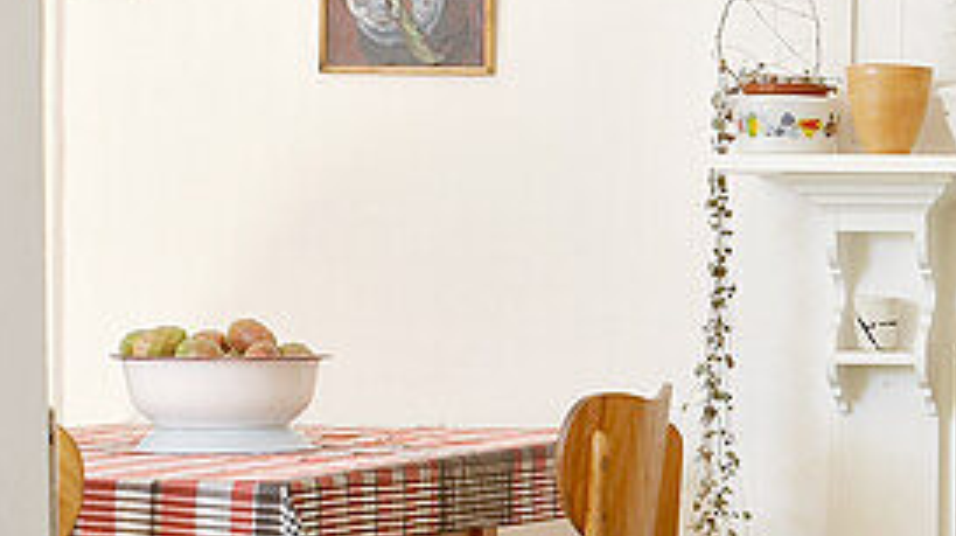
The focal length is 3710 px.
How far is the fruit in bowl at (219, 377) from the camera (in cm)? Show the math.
Endpoints: (125, 387), (320, 369)
Physical size ≈ 34.0 cm
Size in pixels = sqrt((320 - 125)^2 + (387 - 369)^2) = 196 px
Depth = focal length * physical size / size in pixels = 3710 * 34.0 / 196 = 643.6 cm
